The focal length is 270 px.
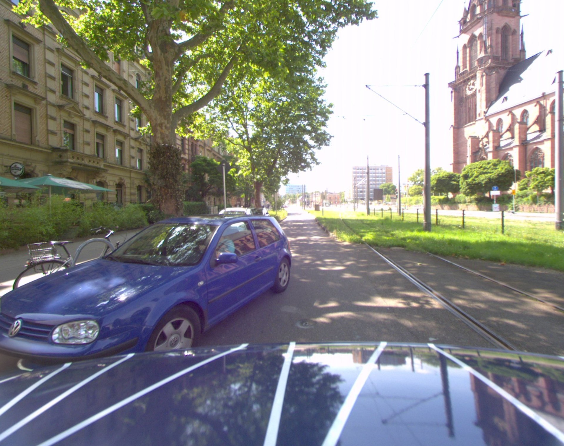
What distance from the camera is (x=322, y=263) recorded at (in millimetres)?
7674

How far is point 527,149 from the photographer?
1786 inches

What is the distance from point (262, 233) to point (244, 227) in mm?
383

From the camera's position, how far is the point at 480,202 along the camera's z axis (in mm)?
42319

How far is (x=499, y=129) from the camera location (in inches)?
2004

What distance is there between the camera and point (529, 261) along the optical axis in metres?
6.36

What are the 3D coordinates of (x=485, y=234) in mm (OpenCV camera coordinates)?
(9435, 506, 12104)

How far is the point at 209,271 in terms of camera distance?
3120 millimetres

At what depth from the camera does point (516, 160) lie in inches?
1823

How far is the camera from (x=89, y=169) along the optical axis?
18.8 m

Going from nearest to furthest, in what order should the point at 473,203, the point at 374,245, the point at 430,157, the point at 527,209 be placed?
the point at 374,245
the point at 430,157
the point at 527,209
the point at 473,203

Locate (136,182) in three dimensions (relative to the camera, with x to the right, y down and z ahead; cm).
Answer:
(-1402, -393, 2652)

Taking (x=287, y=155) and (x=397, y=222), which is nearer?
(x=397, y=222)

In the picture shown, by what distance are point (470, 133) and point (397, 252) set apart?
237 ft

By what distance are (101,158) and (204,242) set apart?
23.8 m

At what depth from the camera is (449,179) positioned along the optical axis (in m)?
49.8

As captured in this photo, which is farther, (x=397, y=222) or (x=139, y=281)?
(x=397, y=222)

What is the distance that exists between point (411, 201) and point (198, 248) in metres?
72.5

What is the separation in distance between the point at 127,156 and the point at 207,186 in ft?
26.3

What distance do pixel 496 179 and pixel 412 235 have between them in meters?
36.1

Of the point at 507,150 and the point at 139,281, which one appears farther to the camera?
the point at 507,150

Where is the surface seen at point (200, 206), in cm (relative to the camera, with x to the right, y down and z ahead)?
(-786, -164, 2638)

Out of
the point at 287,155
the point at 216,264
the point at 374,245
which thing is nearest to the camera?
the point at 216,264
